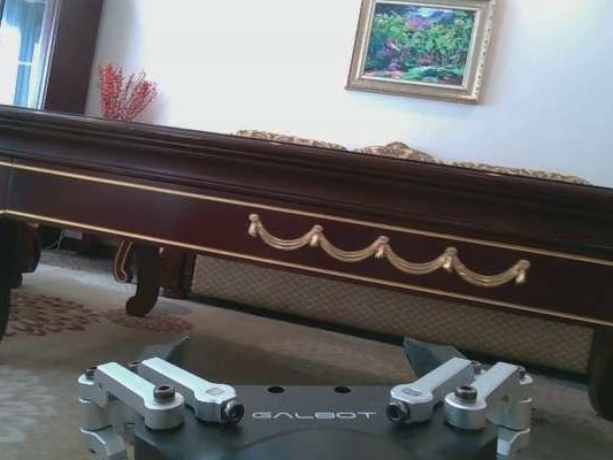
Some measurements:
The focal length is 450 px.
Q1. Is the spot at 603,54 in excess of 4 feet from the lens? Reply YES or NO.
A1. YES

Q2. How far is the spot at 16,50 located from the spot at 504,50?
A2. approximately 10.2 feet

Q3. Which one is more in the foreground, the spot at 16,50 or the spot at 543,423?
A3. the spot at 543,423

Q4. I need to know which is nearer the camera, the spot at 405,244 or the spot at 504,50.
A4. the spot at 405,244

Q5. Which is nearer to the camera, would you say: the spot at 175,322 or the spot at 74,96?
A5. the spot at 175,322

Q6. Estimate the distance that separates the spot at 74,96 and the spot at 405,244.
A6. approximately 9.8 feet

